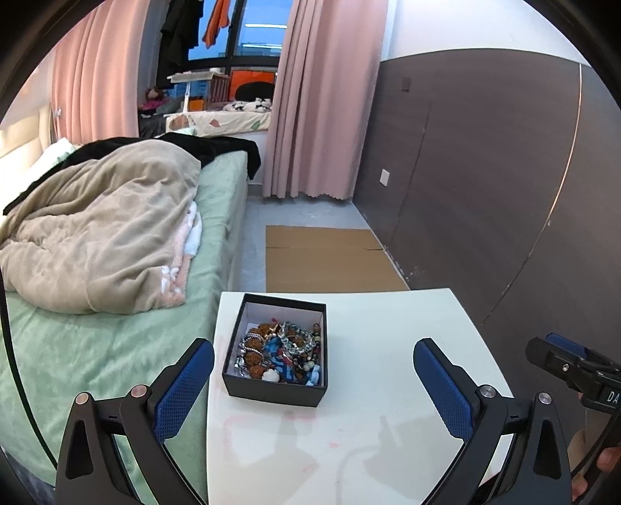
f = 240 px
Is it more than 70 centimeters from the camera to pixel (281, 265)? Yes.
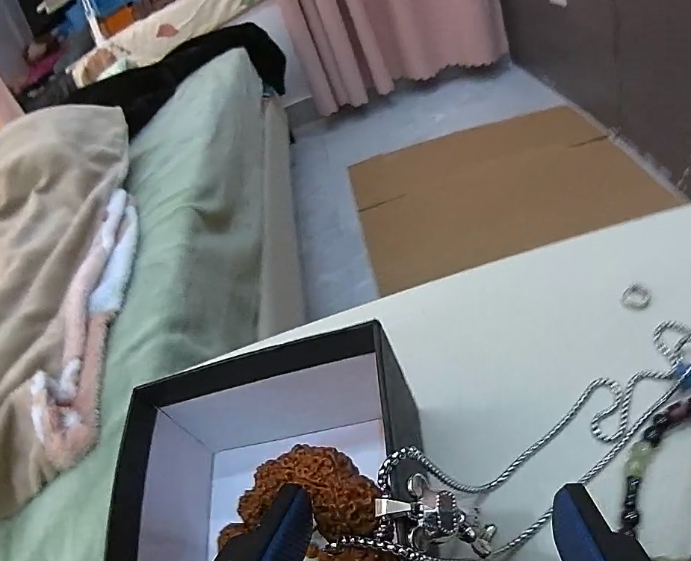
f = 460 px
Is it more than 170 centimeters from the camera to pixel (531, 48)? No.
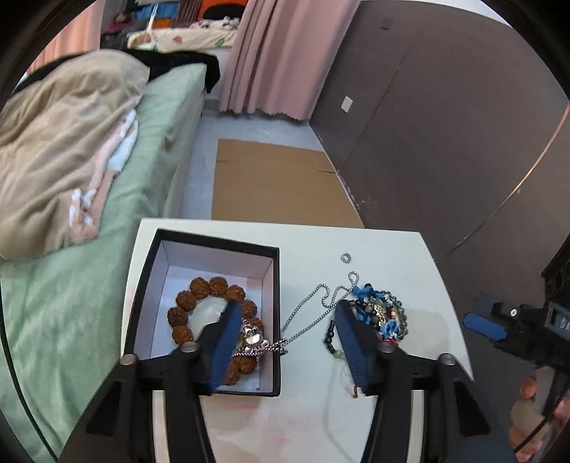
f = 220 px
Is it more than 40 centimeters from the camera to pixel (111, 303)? No.
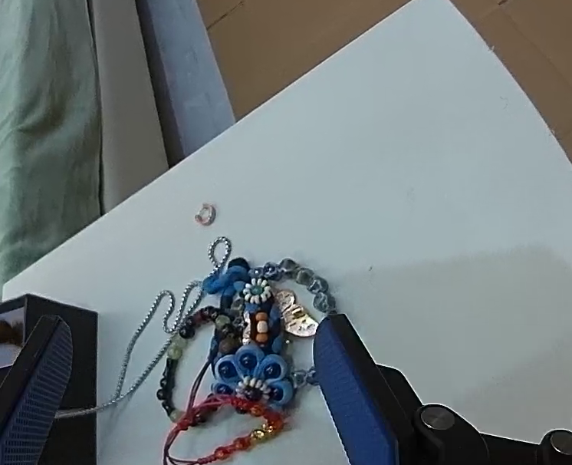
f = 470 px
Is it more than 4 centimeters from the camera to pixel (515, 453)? Yes.
